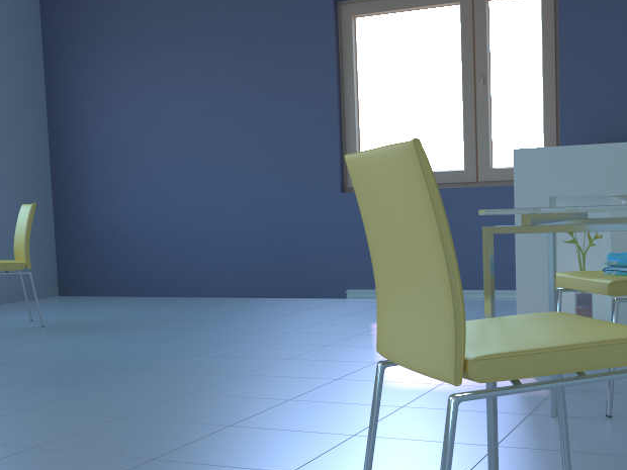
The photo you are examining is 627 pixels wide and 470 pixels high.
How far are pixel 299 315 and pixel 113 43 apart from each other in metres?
2.86

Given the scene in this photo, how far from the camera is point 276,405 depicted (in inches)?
109

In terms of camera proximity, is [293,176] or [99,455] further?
[293,176]

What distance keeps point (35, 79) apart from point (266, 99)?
1972mm

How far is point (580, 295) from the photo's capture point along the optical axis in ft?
10.5

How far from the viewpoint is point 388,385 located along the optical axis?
3008 millimetres

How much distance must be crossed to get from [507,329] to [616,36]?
160 inches

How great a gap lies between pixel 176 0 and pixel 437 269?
5.60 metres

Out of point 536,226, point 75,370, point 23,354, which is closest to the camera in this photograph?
point 536,226

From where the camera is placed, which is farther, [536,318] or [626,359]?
[536,318]

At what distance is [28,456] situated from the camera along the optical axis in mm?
2315

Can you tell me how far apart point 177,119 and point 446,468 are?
5526mm

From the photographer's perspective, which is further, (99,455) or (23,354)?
(23,354)

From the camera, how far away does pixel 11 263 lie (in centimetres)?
506

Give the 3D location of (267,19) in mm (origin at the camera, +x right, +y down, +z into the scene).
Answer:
(-307, -1459, 6222)

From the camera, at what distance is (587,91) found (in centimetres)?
527

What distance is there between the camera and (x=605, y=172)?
312cm

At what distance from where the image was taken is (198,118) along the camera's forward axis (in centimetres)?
651

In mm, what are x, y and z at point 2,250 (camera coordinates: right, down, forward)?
(-2257, 116, 6691)

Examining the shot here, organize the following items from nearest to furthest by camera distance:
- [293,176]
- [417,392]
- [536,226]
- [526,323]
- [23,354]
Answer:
1. [526,323]
2. [536,226]
3. [417,392]
4. [23,354]
5. [293,176]

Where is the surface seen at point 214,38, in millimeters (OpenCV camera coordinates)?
(-683, -1366, 6419)

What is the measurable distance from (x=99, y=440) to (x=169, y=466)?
376 millimetres

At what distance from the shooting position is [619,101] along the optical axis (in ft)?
17.0
